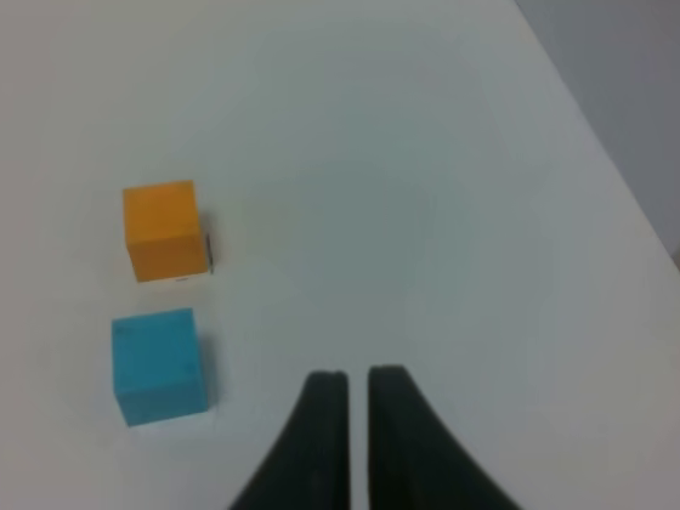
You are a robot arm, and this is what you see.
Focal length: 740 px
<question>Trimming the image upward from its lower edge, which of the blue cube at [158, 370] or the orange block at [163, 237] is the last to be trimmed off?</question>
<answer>the orange block</answer>
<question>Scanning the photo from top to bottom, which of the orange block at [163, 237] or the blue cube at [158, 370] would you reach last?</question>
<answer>the blue cube</answer>
